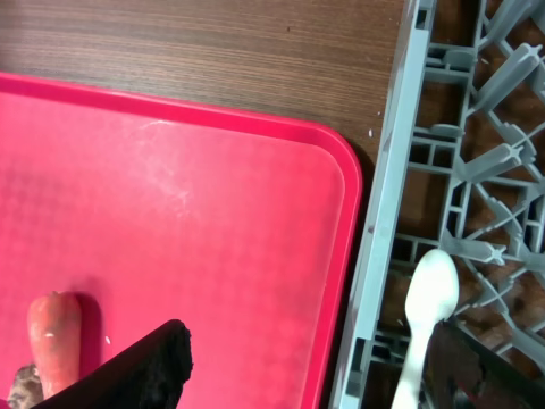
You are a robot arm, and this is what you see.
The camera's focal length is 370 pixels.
Operator: Scanning the gripper left-to-right across the camera view, does it line up with the carrot after or before crossing where it is now?
Robot: Before
Operator: Panning which way, right or left, would be a mistake if you want the carrot centred in the shot?
Robot: Right
